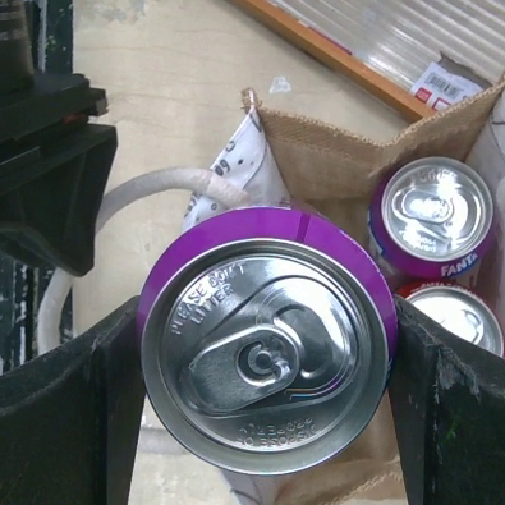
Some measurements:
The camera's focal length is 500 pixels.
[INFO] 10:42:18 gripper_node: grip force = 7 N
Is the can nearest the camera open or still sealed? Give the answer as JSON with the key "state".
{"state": "sealed"}

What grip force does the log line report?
The log line reports a grip force of 7 N.

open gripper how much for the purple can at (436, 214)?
roughly 6.0 centimeters

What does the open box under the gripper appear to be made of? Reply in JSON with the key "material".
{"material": "cardboard"}

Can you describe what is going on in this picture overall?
A gripper with dark jaws is holding a drink can, seen from above, over an open cardboard box. More cans stand in the box on the right. Around it are a pale, worn surface, a thick whitish cable or tube, and a black object at the upper left.

